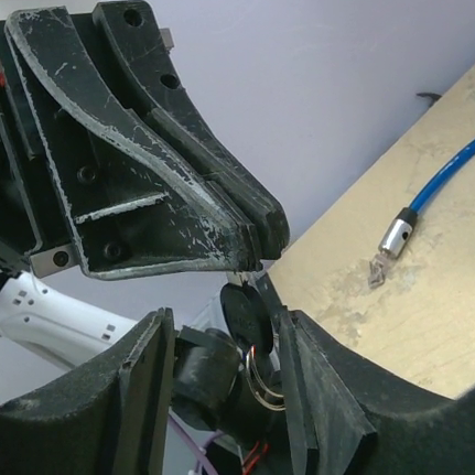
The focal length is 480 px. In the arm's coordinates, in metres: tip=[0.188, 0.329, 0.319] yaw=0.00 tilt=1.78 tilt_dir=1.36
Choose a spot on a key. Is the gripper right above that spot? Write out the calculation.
Key: at (243, 315)
Where the gripper would land: (227, 301)
Gap right in the image ~ -0.001 m
Gap up in the image ~ 0.000 m
Image right, in the arm's axes = (cos(yaw), sin(yaw)) = (cos(0.00), sin(0.00)) = (1.000, 0.000)
Image up, in the arm's axes = (-sin(yaw), cos(yaw)) = (0.000, 1.000)
Move = gap right * image right + gap up * image up = -0.001 * (1.000, 0.000) + 0.000 * (0.000, 1.000) = (-0.001, 0.000) m
New position = tip + move = (0.188, 0.329) + (-0.001, 0.000) = (0.187, 0.329) m
Length of the move = sqrt((-0.001)**2 + 0.000**2) = 0.001 m
Lined up (within 0.02 m)? 0.001 < 0.02, so yes
